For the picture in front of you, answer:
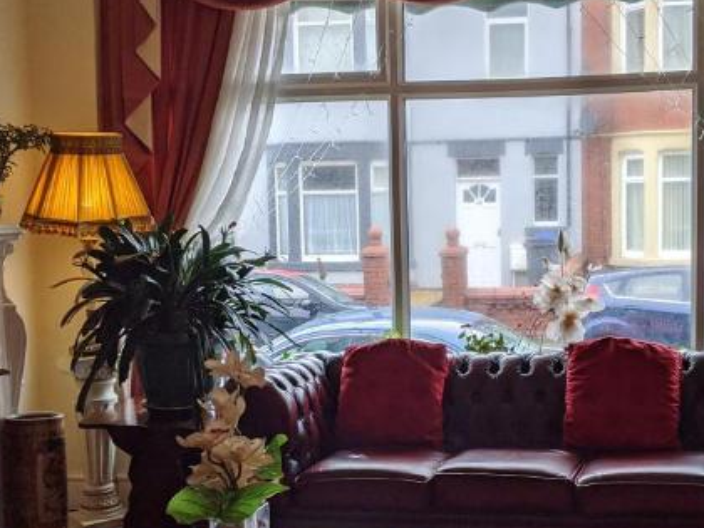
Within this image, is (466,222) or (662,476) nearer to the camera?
(662,476)

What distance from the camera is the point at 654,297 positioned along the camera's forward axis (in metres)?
5.77

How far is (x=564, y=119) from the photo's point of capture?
589 cm

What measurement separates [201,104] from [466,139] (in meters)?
1.18

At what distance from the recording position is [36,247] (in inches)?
245

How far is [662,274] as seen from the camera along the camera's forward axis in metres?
5.75

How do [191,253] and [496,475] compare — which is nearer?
[496,475]

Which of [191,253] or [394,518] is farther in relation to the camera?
[191,253]

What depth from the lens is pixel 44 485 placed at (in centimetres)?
553

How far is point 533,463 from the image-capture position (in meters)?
4.92

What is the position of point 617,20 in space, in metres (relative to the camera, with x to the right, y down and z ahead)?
(1.14, -1.04, 5.76)

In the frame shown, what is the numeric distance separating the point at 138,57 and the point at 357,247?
127cm

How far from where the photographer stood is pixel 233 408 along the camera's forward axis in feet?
9.85

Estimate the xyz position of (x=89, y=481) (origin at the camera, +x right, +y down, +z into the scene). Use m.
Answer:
(-1.16, 0.97, 6.05)

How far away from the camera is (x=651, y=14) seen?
572 cm

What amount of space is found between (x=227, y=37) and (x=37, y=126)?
931mm

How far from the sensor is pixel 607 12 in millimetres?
5776

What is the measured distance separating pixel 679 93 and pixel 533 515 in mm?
2004

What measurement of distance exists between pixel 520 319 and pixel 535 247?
0.33m

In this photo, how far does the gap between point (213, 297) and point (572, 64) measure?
185cm

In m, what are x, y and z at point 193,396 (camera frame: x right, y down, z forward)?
(-0.62, 0.53, 5.40)
